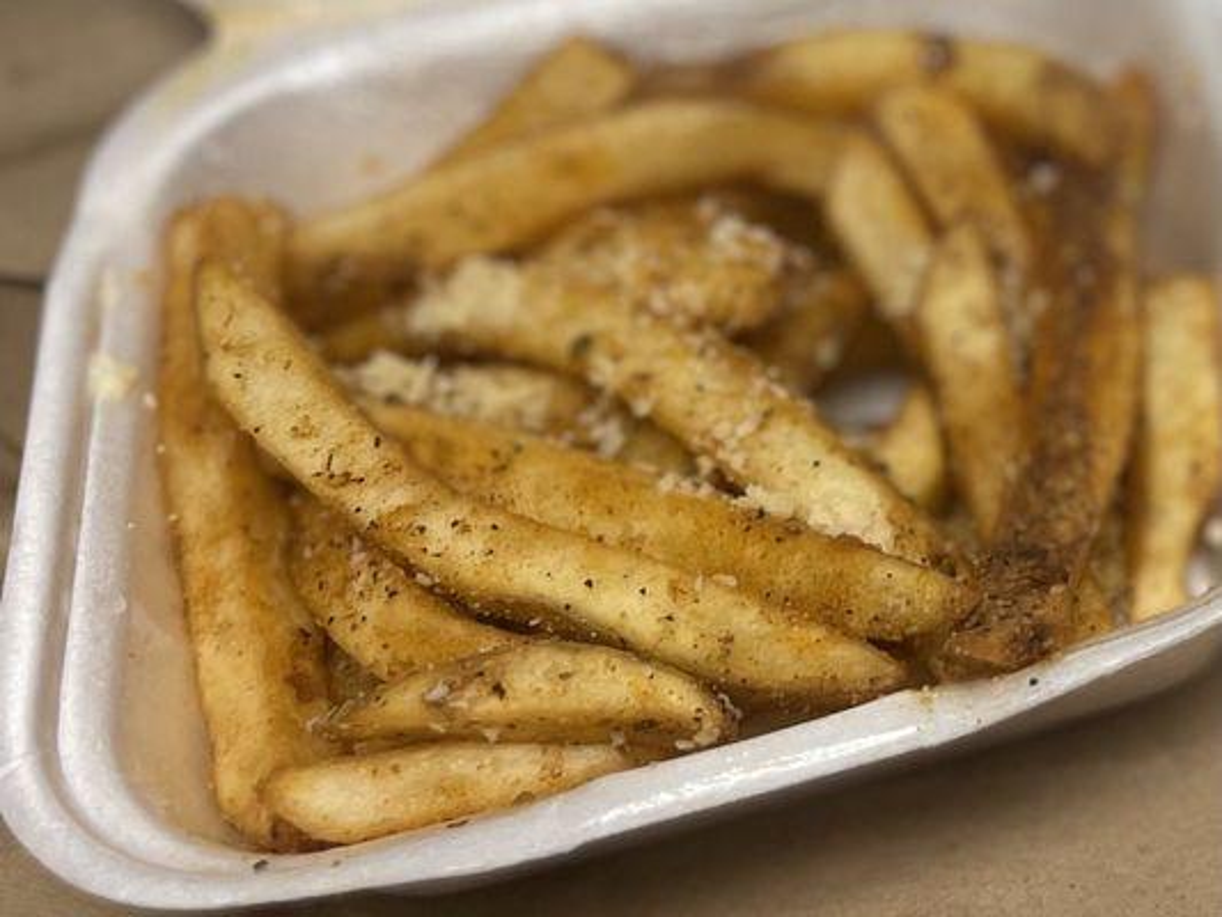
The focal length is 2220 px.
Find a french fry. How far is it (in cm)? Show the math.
Location: (500, 535)
Endpoints: (212, 370), (851, 700)
Size in pixels = √((851 − 212)² + (700 − 370)²) = 719 px
Actual size ≈ 8.3 cm
Distance = focal length × actual size ÷ size in pixels = 2220 × 8.3 ÷ 719 = 25.6 cm
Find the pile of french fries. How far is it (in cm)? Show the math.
Location: (663, 436)
Endpoints: (186, 583), (1204, 280)
Size in pixels = √((1204 − 186)² + (583 − 280)²) = 1062 px
Actual size ≈ 13.6 cm
Distance = focal length × actual size ÷ size in pixels = 2220 × 13.6 ÷ 1062 = 28.4 cm
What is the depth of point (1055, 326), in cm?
30.3
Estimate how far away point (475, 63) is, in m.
0.349
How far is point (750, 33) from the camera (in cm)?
35.2
